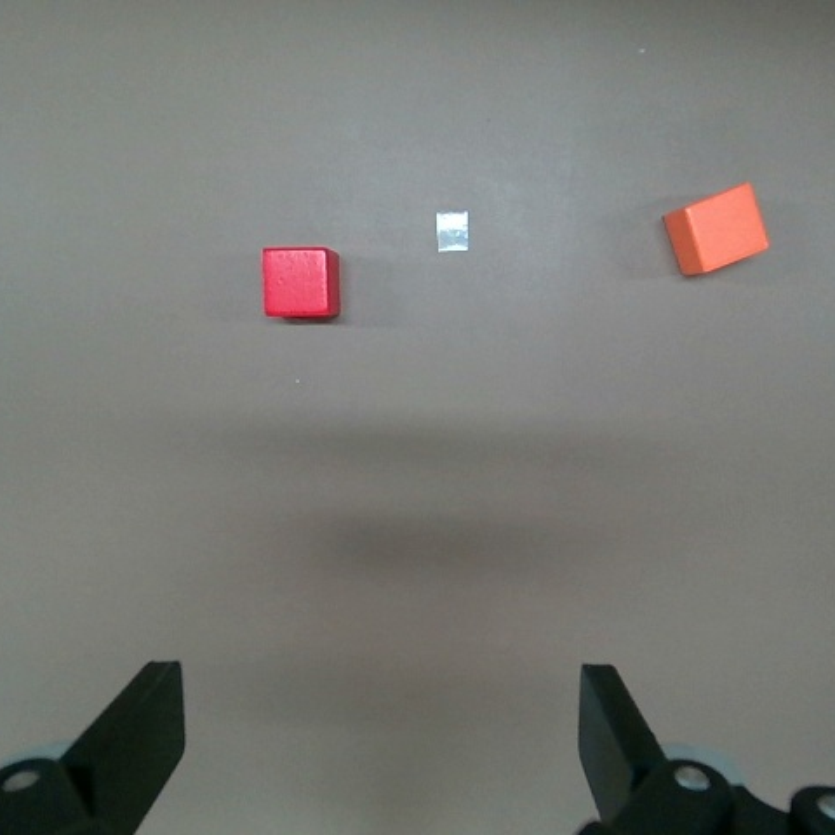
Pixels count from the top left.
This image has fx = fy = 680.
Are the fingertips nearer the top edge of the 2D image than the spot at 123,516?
no
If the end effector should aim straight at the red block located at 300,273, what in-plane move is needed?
left 8.3 cm, up 14.4 cm
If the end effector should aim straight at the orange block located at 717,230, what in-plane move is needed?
right 21.7 cm, up 17.2 cm
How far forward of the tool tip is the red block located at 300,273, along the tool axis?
34.5 cm
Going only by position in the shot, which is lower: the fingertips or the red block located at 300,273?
the fingertips
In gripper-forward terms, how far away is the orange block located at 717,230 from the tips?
32.9 cm
